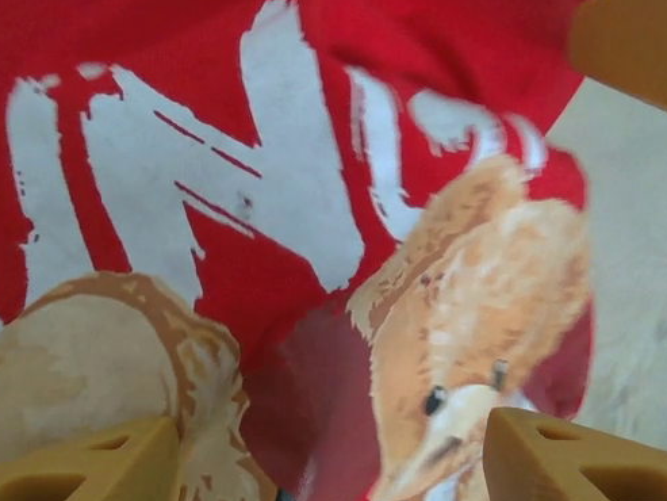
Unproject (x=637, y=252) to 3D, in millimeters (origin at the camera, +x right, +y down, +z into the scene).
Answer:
(173, 1, 301)

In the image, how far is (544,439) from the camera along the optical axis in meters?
0.078

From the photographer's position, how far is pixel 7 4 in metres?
0.099

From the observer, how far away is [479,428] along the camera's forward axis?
4.37 inches

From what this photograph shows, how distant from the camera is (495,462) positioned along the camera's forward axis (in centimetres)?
9.1

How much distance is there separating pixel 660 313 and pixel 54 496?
348 millimetres

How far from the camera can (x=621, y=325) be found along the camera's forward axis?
296 mm

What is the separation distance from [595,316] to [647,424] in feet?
0.337

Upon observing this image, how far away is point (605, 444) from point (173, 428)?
0.225 ft

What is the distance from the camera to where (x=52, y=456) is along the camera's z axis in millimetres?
75

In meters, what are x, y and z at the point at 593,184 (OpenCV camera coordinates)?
(0.131, -0.033, 0.267)

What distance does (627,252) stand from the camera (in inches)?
11.56

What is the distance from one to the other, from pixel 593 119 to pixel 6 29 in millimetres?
254

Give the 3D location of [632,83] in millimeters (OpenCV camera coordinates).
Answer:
(69, -38, 121)

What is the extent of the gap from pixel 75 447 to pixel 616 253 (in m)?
0.285

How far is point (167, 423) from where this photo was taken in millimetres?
88

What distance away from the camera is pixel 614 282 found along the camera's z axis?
288 mm
